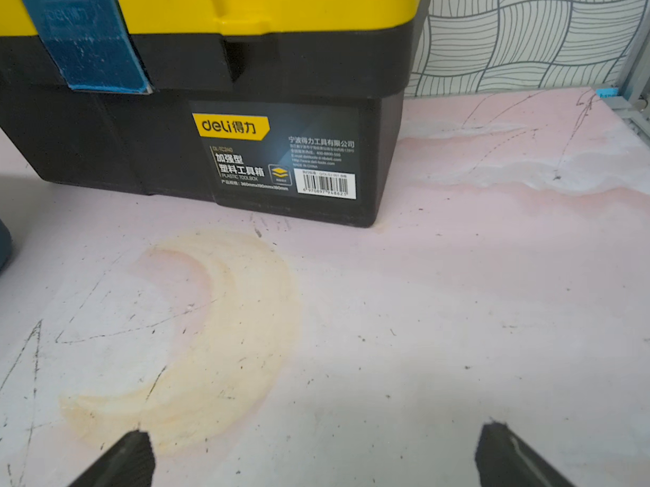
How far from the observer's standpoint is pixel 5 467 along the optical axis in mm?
170

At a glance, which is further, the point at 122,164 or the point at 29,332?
the point at 122,164

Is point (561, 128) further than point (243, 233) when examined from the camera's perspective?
Yes

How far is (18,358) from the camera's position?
0.211 m

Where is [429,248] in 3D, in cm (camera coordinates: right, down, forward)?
(6.9, 0.3, 24.2)

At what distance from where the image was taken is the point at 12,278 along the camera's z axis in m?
0.256

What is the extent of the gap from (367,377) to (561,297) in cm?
12.1

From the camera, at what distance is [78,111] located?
249 millimetres

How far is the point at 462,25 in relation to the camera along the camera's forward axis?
36.8 centimetres

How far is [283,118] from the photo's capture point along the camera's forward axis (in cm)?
20.8

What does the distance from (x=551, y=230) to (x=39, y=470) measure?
12.61 inches

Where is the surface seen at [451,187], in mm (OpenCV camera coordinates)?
(98, -40, 281)

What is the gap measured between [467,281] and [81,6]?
0.848 ft

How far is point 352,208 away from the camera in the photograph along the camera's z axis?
0.242 metres

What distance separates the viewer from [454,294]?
8.54 inches

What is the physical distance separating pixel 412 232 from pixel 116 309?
0.206 m

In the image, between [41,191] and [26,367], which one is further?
[41,191]

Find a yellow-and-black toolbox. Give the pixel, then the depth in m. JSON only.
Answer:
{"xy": [160, 70], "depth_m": 0.196}
